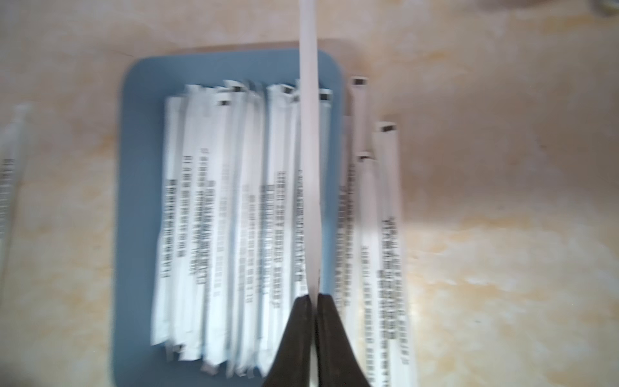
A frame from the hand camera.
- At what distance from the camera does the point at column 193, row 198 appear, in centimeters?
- 20.4 centimeters
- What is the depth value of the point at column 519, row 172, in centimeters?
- 16.6 centimeters
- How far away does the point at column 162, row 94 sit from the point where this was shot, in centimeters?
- 20.2 centimeters
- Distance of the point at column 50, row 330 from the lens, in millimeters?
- 243 millimeters
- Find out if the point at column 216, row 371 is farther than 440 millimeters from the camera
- no
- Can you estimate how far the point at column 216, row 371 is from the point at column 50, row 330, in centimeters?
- 21.0 centimeters
